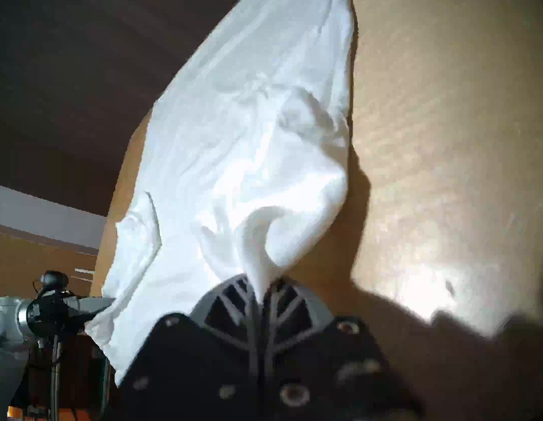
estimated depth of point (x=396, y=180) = 11.8 centimetres
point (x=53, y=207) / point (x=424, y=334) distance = 174.9 centimetres
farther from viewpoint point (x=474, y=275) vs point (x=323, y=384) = point (x=474, y=275)
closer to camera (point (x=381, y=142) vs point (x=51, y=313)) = point (x=381, y=142)
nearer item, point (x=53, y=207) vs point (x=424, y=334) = point (x=424, y=334)
